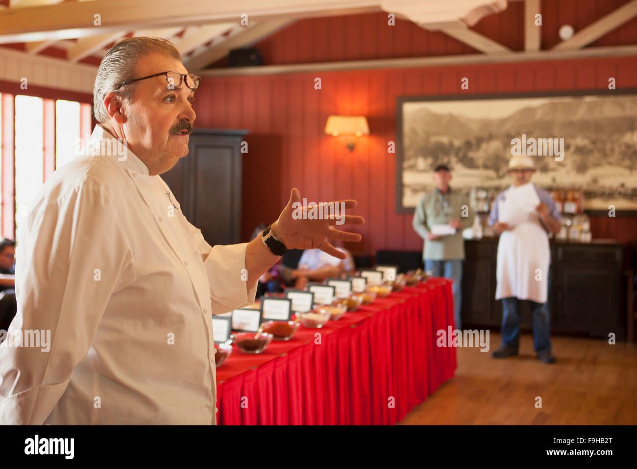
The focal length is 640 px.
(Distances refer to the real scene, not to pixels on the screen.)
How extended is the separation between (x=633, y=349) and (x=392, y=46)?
4.26 m

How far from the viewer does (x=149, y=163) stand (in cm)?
139

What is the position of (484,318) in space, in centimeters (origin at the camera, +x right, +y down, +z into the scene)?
(173, 87, 668)

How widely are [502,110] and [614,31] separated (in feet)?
4.54

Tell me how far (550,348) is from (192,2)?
4047mm

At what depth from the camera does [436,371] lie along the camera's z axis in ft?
15.2

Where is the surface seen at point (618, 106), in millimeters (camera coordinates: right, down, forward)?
(3121, -1328, 6680)

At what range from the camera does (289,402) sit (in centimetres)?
254

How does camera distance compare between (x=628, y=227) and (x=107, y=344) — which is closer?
(x=107, y=344)

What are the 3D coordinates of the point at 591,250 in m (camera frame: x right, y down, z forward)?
(2.69, 0.16, 6.34)

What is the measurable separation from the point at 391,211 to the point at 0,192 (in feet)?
13.9

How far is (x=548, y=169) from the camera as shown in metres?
6.93

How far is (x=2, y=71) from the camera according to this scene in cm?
637

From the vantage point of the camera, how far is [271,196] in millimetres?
8258

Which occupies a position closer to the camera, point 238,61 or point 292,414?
point 292,414

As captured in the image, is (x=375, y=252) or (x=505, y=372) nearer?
(x=505, y=372)

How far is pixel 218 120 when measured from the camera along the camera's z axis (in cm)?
847

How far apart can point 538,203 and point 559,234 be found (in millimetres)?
1621

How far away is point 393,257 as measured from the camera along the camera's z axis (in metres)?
7.34

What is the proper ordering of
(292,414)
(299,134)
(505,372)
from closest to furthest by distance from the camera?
1. (292,414)
2. (505,372)
3. (299,134)

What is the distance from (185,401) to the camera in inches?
52.7

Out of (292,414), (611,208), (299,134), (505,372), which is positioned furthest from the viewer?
(299,134)

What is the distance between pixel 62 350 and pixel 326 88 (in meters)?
7.10
